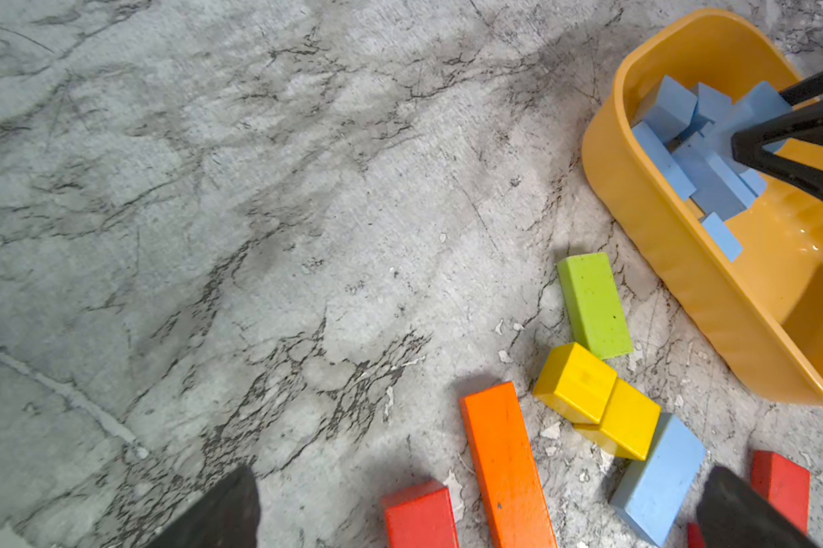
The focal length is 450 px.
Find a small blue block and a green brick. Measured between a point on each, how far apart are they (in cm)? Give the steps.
Small blue block: at (655, 483), depth: about 23.9 cm
Green brick: at (593, 303), depth: about 26.1 cm
Gap in the image plane: about 9.1 cm
Depth gap = 26.1 - 23.9 = 2.2 cm
Straight-line distance = sqrt(gap in the image plane^2 + depth gap^2) = sqrt(9.1^2 + 2.2^2) = 9.4 cm
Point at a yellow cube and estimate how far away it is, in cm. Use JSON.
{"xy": [575, 381], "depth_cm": 22.8}
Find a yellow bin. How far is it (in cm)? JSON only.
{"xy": [820, 314], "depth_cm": 32.1}
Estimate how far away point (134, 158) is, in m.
0.226
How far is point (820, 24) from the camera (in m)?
0.452
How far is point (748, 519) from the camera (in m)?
0.070
